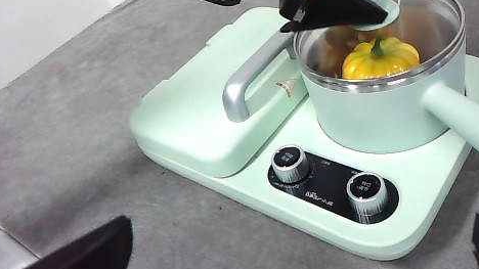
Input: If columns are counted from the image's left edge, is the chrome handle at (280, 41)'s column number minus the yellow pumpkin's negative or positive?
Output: negative
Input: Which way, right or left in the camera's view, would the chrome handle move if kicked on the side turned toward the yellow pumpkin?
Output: left
